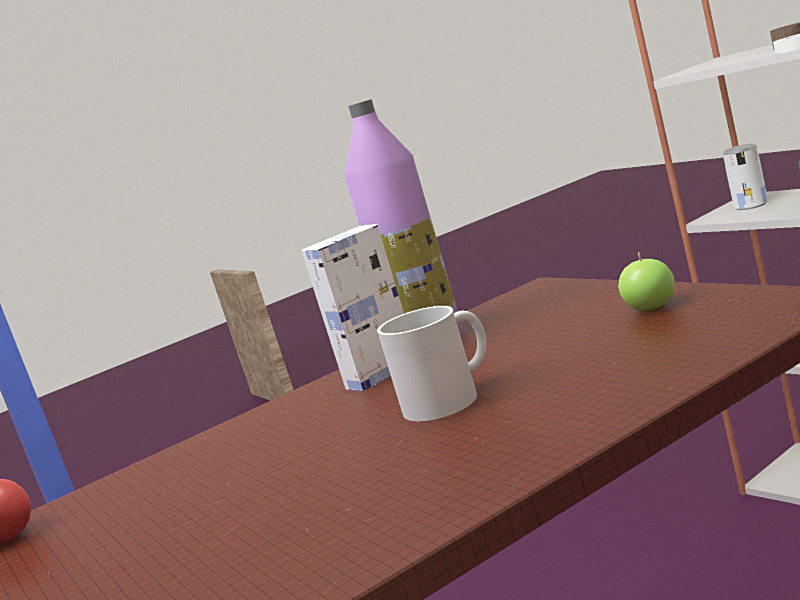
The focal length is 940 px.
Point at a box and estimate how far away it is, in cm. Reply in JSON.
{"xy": [355, 301], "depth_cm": 107.5}
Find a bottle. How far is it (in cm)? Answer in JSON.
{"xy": [396, 211], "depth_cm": 112.6}
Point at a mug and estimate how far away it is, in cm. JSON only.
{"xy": [431, 361], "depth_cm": 91.4}
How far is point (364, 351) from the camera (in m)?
1.082
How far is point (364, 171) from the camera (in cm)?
111.8
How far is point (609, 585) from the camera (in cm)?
186.1
